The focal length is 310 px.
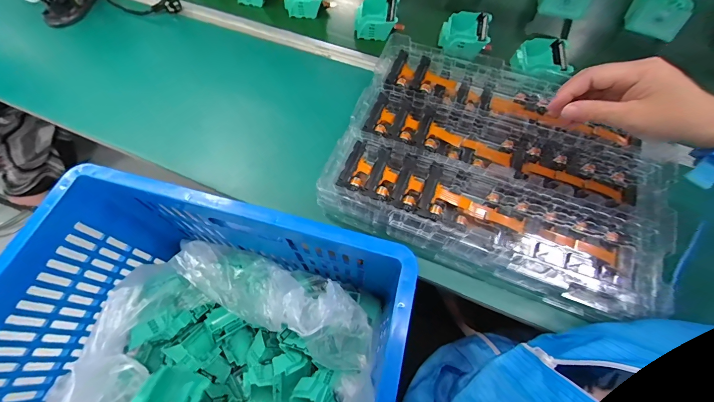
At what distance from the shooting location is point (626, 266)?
1.149 ft

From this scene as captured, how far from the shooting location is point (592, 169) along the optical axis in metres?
0.395

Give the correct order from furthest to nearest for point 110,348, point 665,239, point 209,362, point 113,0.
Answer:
point 113,0, point 209,362, point 110,348, point 665,239

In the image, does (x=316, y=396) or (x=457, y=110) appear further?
(x=316, y=396)

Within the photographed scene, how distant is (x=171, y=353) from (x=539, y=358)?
0.574 metres

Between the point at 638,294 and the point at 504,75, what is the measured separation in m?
0.311

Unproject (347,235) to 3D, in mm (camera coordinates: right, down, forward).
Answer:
(-11, 42, 384)

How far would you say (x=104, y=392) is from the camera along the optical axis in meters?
0.438

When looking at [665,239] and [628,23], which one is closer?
[665,239]

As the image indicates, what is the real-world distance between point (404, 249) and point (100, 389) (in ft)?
1.520

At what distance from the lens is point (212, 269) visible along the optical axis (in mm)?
511

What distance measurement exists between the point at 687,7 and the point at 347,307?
842mm

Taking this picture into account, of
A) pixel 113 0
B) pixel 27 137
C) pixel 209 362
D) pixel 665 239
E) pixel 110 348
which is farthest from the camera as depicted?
pixel 27 137

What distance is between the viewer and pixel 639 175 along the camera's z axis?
38.5 cm

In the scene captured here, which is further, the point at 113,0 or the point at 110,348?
the point at 113,0

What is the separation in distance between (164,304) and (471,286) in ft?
1.647

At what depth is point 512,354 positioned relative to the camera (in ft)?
1.049

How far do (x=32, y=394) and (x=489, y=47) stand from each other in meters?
0.909

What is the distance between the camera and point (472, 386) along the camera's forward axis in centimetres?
31.3

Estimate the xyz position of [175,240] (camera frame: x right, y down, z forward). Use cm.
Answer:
(-36.4, 7.9, 62.8)

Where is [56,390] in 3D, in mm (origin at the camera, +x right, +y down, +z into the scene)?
(-437, 276, 455)

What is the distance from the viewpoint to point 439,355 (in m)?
0.495

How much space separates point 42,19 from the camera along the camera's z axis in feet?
2.236
